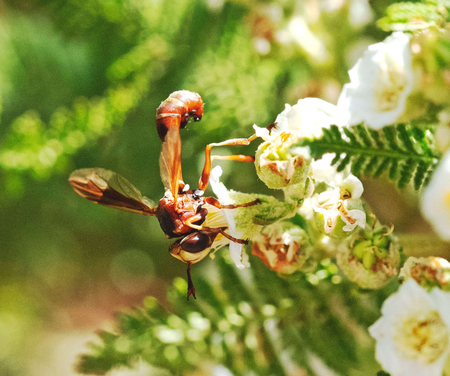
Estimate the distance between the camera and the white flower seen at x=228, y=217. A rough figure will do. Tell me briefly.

Maybe 41 millimeters.

